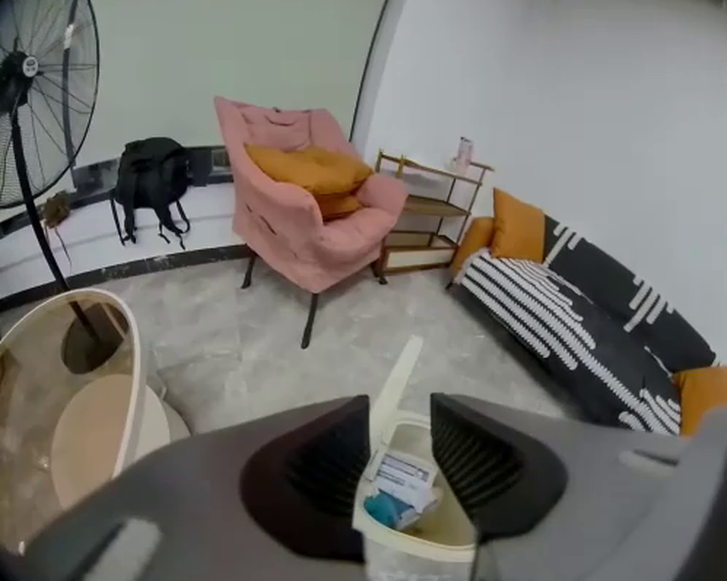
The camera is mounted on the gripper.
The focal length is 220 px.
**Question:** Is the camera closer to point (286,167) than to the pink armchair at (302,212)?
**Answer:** No

